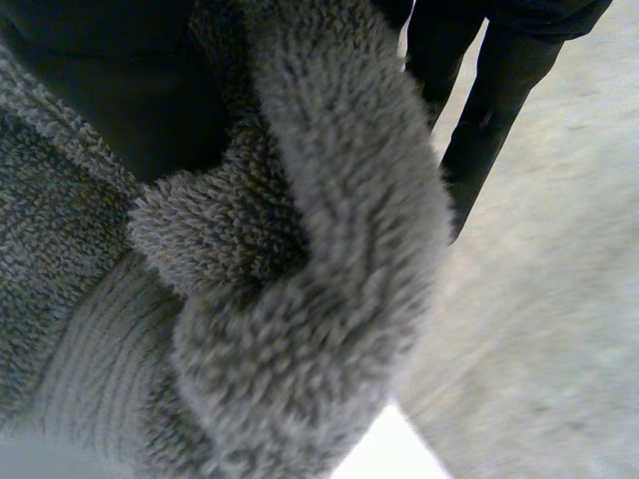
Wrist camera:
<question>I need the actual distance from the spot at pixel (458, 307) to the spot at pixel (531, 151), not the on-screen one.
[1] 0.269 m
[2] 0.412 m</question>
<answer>1</answer>
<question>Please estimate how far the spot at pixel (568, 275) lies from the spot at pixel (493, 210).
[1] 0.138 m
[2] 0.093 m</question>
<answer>1</answer>
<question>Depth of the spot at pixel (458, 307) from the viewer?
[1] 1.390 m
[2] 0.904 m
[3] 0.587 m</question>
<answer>3</answer>
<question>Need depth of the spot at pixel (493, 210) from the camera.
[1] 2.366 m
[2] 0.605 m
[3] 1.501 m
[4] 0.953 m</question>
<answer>2</answer>
